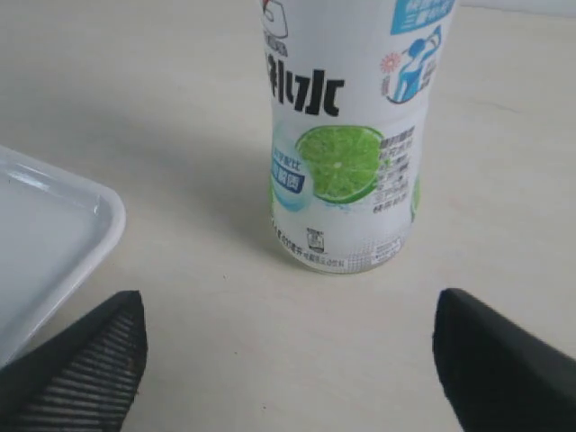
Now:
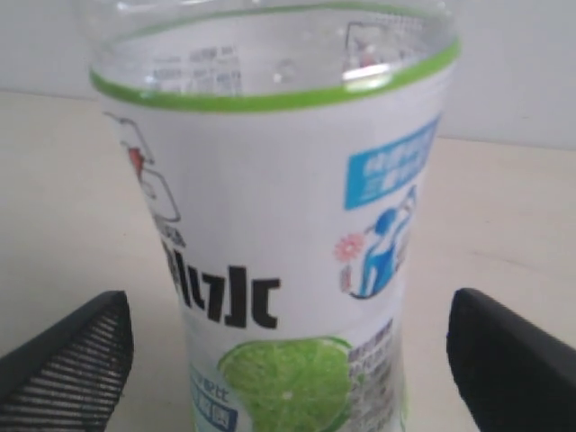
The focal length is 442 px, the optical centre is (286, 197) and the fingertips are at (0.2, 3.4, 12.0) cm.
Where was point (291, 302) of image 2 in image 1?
[349, 98]
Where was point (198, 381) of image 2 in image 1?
[279, 159]
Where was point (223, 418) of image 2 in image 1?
[294, 183]
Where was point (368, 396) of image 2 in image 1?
[390, 177]
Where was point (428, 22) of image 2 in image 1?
out of view
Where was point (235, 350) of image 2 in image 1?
[309, 132]
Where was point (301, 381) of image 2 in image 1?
[347, 156]
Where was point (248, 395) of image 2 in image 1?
[313, 164]
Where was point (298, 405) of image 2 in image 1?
[343, 173]
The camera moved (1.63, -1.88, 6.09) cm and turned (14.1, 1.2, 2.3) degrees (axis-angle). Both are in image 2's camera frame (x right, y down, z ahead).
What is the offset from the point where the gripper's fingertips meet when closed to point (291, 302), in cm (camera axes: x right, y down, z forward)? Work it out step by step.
Same point in image 1: (349, 98)
Lens distortion: small
With the camera's turn undone = (349, 98) rotated by (-14.1, -1.2, -2.3) degrees = (336, 206)
Parallax in y = 206 - 302 = -96 px
Pixels from centre = 206 - 197 = 9 px
Depth = (focal length * move down - pixels from centre * move ahead) / parallax = (442 * (-1.88) - 9 * 6.09) / (-96) = (-830.96 - 54.81) / (-96) = -885.77 / (-96) = 9.2 cm
Right of the camera = (x - centre x) * depth / focal length = (291 - 286) * 9.2 / 442 = 0.1 cm
Down from the camera = (y - centre y) * depth / focal length = (302 - 197) * 9.2 / 442 = 2.2 cm
Offset = (right, down, depth) - fingertips = (0.1, 2.2, 9.2) - (0.2, 3.4, 12.0) = (-0.1, -1.2, -2.8) cm
Is that point where the fingertips would close? no
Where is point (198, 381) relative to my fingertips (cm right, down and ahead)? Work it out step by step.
Same point in image 1: (279, 159)
Lens distortion: small
With the camera's turn undone = (279, 159) rotated by (-14.1, -1.2, -2.3) degrees = (270, 269)
Parallax in y = 269 - 381 = -112 px
Pixels from centre = 269 - 197 = 72 px
Depth = (focal length * move down - pixels from centre * move ahead) / parallax = (442 * (-1.88) - 72 * 6.09) / (-112) = (-830.96 - 438.48) / (-112) = -1269.44 / (-112) = 11.3 cm
Right of the camera = (x - centre x) * depth / focal length = (198 - 286) * 11.3 / 442 = -2.2 cm
Down from the camera = (y - centre y) * depth / focal length = (381 - 197) * 11.3 / 442 = 4.7 cm
Offset = (right, down, depth) - fingertips = (-2.2, 4.7, 11.3) - (0.2, 3.4, 12.0) = (-2.4, 1.3, -0.7) cm
Is that point where the fingertips would close? maybe
